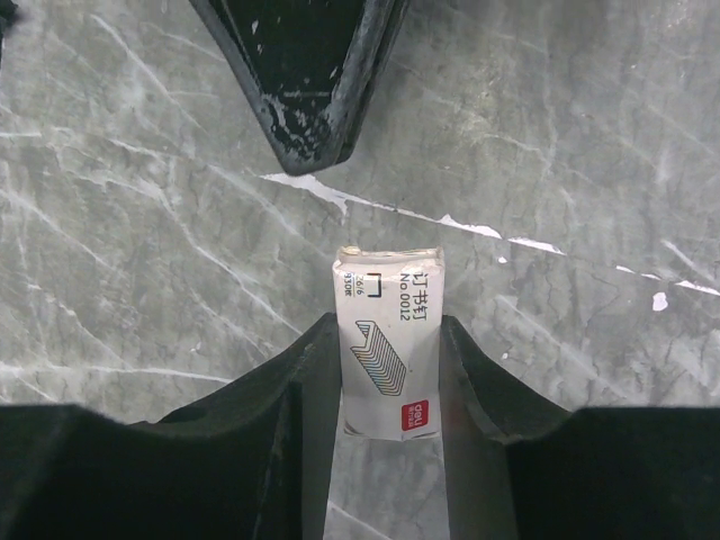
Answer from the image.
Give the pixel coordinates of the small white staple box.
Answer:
[389, 338]
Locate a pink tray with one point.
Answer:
No pink tray visible
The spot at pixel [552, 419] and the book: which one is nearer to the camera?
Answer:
Can't see any book
